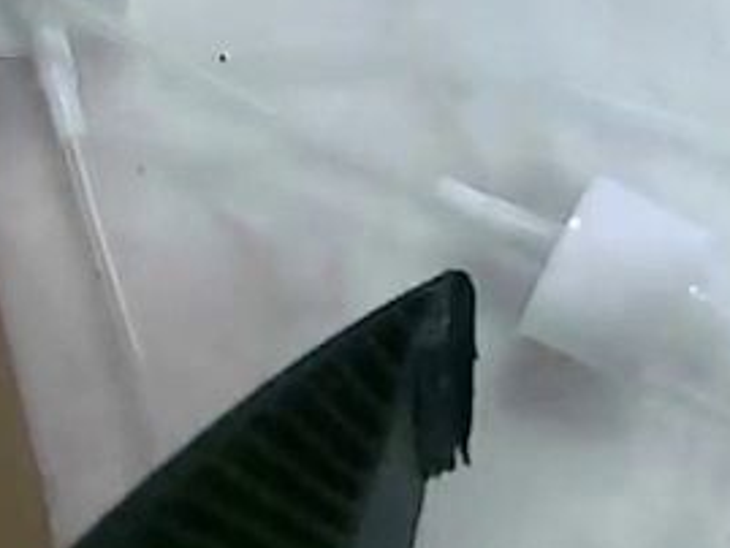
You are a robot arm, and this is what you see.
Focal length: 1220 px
Tell me the distance from the viewpoint to the surface at x=476, y=497. Answer: ~17.5 cm.
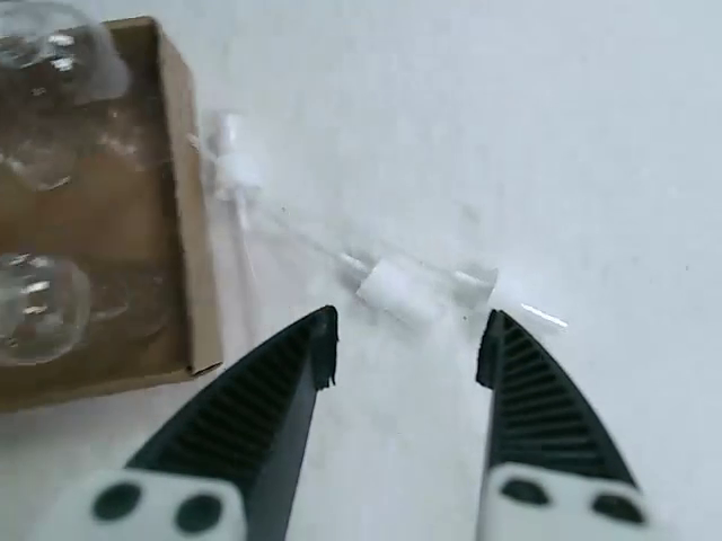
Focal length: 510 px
Tell me the distance from the viewpoint to the surface at x=76, y=233. Answer: ~27.5 cm.
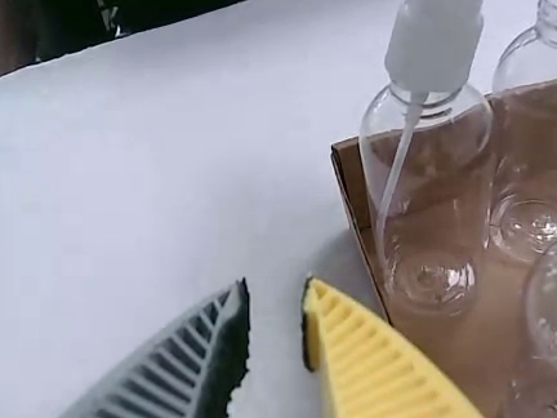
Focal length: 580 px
Tell me the distance from the viewpoint to the surface at x=261, y=275. Answer: ~25.7 cm.
